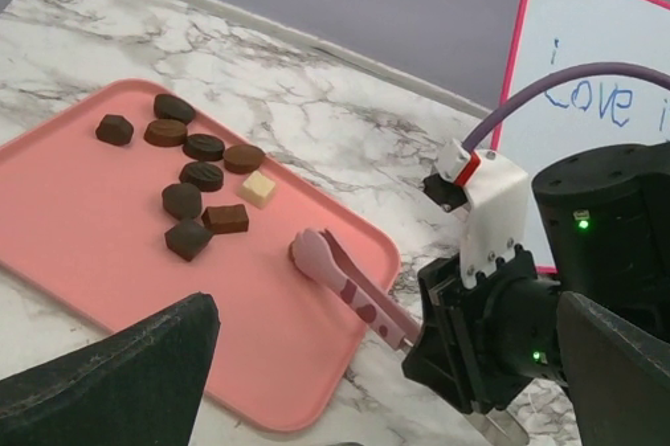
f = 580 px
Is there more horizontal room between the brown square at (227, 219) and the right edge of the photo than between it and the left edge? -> yes
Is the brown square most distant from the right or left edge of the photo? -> right
